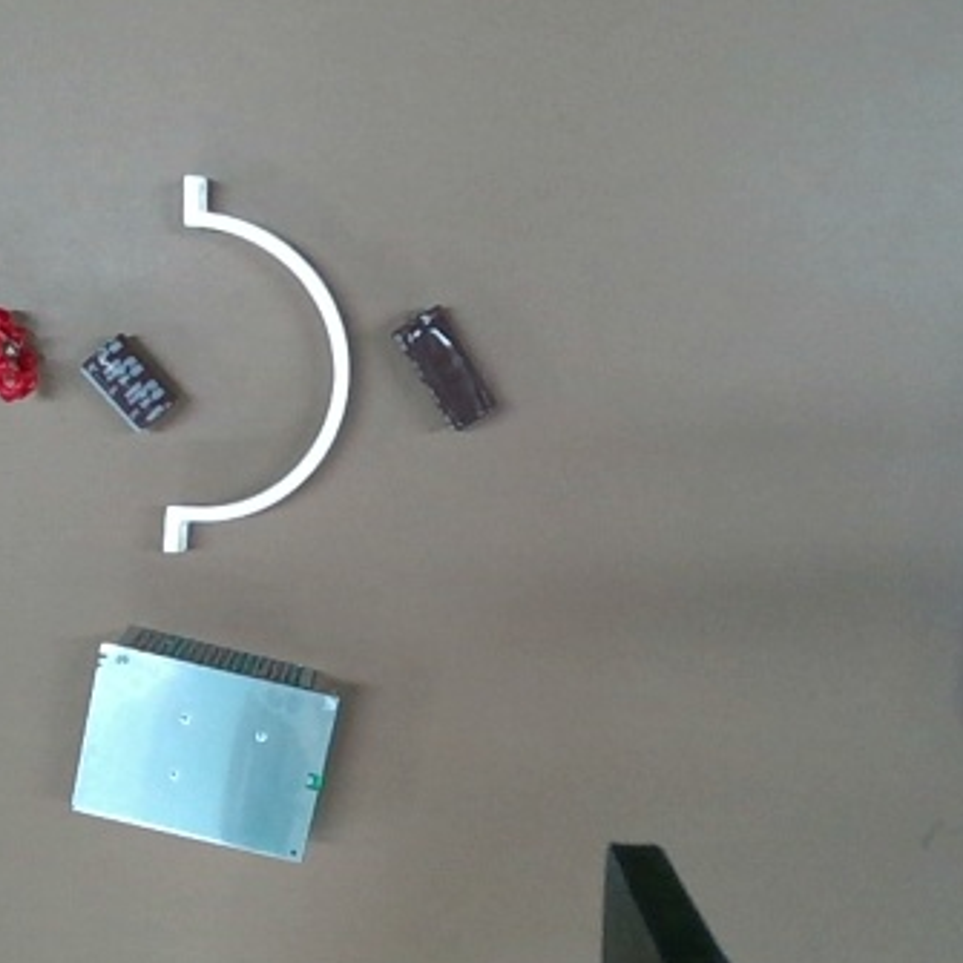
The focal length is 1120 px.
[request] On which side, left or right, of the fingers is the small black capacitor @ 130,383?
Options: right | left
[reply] left
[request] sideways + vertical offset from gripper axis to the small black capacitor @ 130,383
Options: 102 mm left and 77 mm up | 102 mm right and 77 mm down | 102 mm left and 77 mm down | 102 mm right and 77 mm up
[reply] 102 mm left and 77 mm up
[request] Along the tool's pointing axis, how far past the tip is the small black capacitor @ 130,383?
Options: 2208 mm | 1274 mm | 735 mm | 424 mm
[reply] 424 mm
